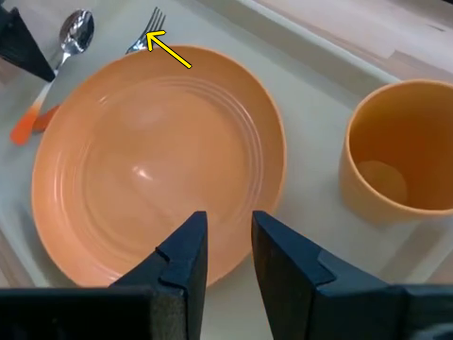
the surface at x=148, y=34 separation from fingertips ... 33.4 cm.
